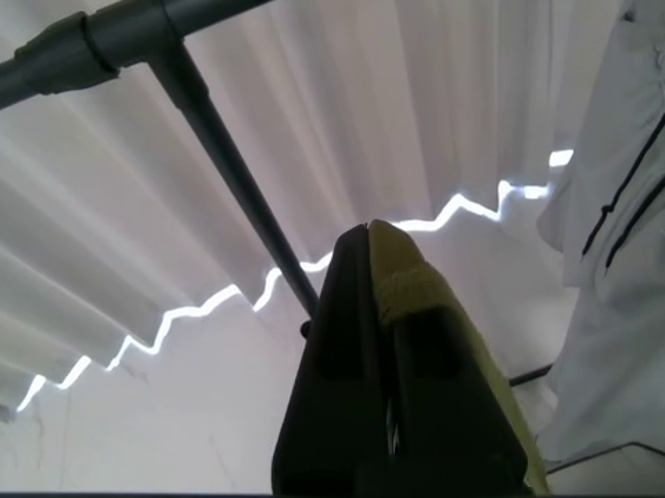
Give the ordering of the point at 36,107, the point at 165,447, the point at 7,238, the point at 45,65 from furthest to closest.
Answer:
the point at 165,447 > the point at 7,238 > the point at 36,107 > the point at 45,65

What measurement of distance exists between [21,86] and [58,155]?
0.824 meters

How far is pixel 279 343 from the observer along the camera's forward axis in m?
1.397

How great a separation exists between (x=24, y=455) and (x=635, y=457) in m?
1.654

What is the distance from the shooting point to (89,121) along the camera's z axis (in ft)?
3.042

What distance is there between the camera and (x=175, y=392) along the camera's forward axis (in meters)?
1.394

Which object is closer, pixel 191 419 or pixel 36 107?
pixel 36 107

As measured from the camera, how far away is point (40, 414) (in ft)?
4.778

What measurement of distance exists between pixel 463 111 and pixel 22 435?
167.3cm

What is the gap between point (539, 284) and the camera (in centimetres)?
127.3

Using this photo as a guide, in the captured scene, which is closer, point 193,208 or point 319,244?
point 193,208

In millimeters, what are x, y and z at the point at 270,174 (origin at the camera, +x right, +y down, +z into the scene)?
(-165, -199, 1210)

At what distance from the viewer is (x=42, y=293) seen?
4.029 feet

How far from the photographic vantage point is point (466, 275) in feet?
4.375

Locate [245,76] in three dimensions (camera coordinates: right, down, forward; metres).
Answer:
(-0.187, -0.375, 0.977)

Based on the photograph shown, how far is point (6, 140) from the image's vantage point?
2.967 ft

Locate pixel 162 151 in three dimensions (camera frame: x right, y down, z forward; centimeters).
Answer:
(-40.0, -23.1, 106.0)

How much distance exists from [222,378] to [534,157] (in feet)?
3.842

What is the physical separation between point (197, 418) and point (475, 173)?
1107 millimetres

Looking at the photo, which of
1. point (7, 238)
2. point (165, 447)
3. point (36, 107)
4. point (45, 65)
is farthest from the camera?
point (165, 447)

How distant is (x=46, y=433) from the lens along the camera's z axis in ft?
4.660

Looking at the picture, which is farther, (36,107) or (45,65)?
(36,107)

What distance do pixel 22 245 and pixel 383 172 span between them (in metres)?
0.940
